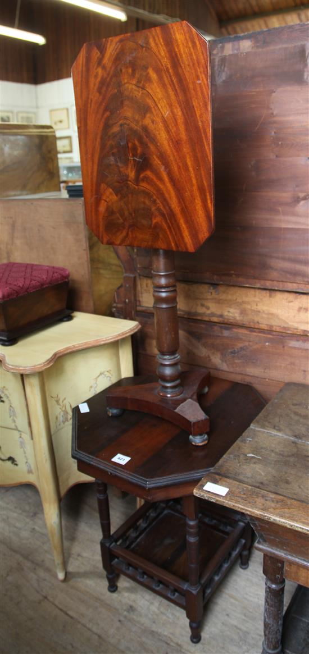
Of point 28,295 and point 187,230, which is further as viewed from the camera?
point 28,295

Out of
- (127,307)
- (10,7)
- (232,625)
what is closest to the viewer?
(232,625)

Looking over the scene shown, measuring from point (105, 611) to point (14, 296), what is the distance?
105 centimetres

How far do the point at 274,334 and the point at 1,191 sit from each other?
4.53ft

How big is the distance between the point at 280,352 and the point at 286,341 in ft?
0.15

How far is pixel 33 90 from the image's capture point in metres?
8.13

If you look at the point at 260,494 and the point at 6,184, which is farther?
the point at 6,184

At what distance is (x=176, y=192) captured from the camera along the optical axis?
1071 mm

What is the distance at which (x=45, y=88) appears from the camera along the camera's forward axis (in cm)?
809

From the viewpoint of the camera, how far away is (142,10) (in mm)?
5184

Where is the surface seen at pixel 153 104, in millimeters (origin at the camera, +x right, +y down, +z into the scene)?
(-3, -470, 1031)

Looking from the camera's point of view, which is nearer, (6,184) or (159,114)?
(159,114)

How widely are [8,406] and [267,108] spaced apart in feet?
3.94

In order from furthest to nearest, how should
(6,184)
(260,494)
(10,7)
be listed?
(10,7)
(6,184)
(260,494)

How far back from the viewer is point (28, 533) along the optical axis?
1926 millimetres

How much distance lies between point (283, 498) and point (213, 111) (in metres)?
1.06

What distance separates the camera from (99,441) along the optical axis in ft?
4.43

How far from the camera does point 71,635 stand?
150 centimetres

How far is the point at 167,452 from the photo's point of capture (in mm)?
1258

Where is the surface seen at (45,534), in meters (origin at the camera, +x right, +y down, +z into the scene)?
(-0.43, 0.81, 1.91)

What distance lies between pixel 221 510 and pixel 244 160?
1183 millimetres

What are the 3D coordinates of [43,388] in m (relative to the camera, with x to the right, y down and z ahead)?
(-0.33, 0.18, 1.47)

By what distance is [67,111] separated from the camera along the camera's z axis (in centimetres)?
782
